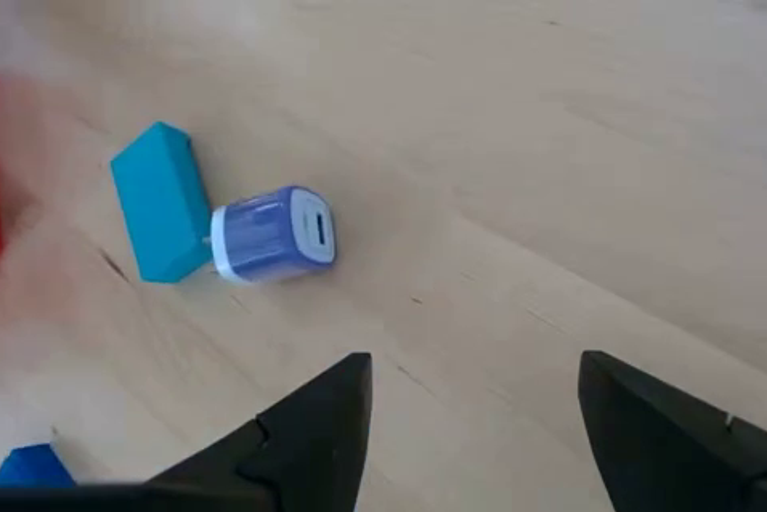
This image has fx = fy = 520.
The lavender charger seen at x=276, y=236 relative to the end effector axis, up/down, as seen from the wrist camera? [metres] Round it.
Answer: Go 0.01 m up.
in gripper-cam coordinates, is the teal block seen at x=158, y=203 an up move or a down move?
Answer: Nudge it up.
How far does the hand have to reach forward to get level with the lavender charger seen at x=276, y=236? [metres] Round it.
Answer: Roughly 0.08 m.
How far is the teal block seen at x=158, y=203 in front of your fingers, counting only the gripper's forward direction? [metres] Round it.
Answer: Still 0.13 m.
